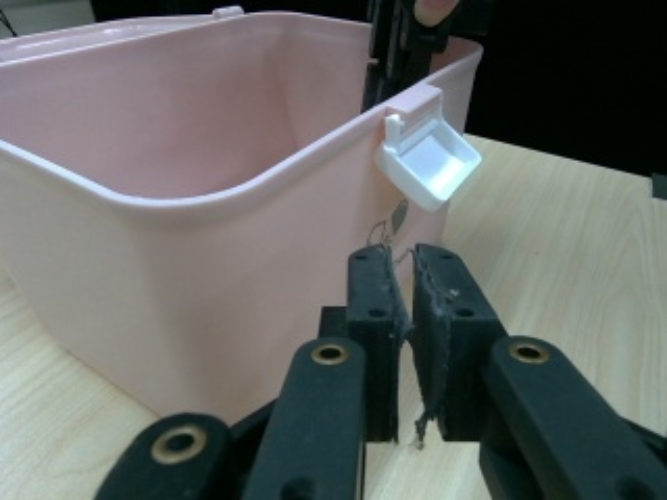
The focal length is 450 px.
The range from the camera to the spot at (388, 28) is 223 millimetres.
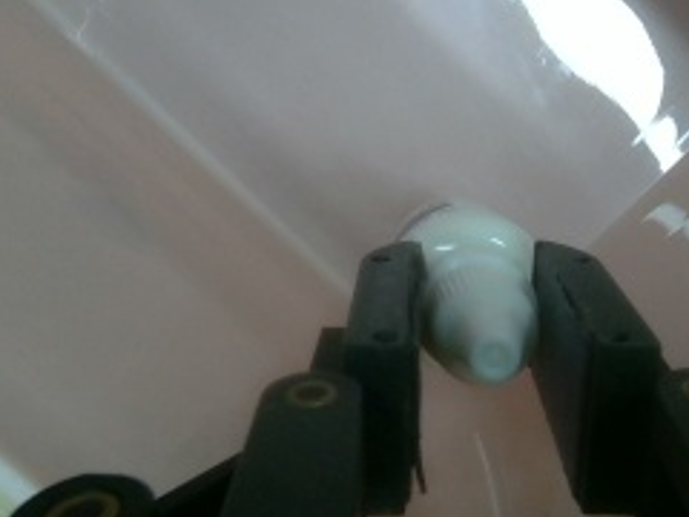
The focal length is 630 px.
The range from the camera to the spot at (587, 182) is 176 millimetres.
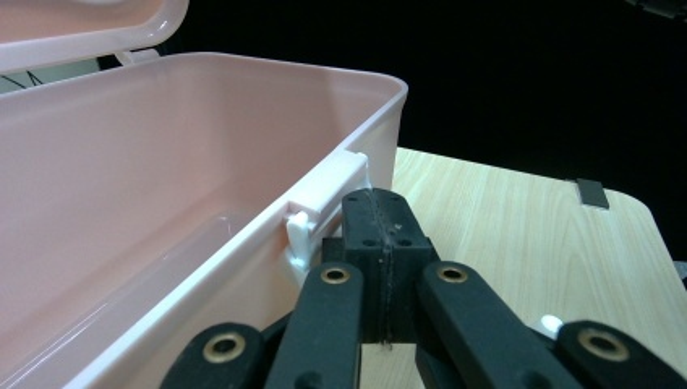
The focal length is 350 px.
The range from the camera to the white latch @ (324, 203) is 79 millimetres.
